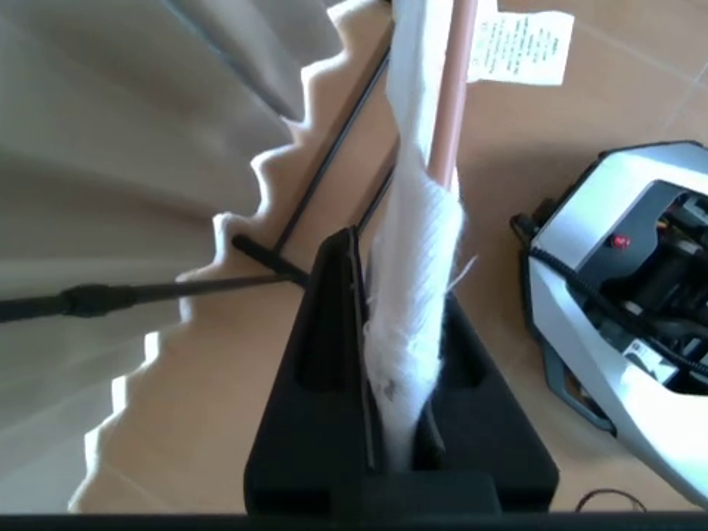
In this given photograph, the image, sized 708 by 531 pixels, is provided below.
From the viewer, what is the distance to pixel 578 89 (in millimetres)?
1167

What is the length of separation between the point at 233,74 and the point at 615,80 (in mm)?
892

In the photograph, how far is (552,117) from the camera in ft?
3.861

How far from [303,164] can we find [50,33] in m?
0.786

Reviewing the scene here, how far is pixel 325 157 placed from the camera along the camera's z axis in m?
1.254

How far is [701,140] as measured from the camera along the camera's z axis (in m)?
1.129

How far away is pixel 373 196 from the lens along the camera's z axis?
1230 millimetres

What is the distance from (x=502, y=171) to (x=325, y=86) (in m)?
0.503

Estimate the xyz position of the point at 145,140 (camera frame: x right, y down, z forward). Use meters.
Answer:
(-0.329, -0.197, 0.745)

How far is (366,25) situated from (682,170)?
79.5 cm

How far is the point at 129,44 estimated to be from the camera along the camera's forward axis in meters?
0.603

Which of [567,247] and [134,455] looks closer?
[567,247]

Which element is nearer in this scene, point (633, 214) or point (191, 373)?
point (633, 214)

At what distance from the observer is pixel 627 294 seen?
0.944 meters

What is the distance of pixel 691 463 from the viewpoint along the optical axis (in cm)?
89.9

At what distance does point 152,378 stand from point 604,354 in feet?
3.711

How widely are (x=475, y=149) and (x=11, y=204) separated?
0.984m

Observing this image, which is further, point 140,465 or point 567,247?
point 140,465

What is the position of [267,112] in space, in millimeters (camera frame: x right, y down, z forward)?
(-198, -350, 1094)

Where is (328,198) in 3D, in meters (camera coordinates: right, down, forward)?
(-0.068, -0.175, 1.257)

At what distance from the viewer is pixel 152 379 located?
1.338 m
